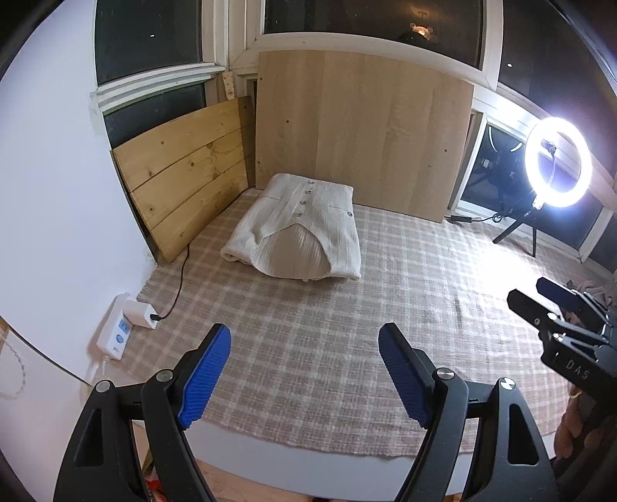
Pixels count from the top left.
Q: As the frame is displayed, does the pale board at (363, 131) sit down or up from the folded cream cardigan at (300, 228)?
A: up
Q: compared to the checked cloth at (327, 347), is the pale board at (363, 131) closer to or farther from the camera?
A: farther
Q: To get the folded cream cardigan at (300, 228) over to the power strip at (113, 328), would it have to move closer to the camera or farther from the camera?
A: closer
Q: In the wrist camera's frame, what's the left/right, up/down and forward/back translation from the plank panel at (185, 174) to the power strip at (113, 328)?
A: left by 5.7 centimeters; down by 29.9 centimeters; back by 15.7 centimeters
Q: Please say whether the folded cream cardigan at (300, 228) is too wide for gripper fingers that open to 10 centimeters. Return a boolean.
A: true
Q: Is the plank panel at (185, 174) on the right-hand or left-hand side of the folded cream cardigan at (300, 228) in this picture?
A: left
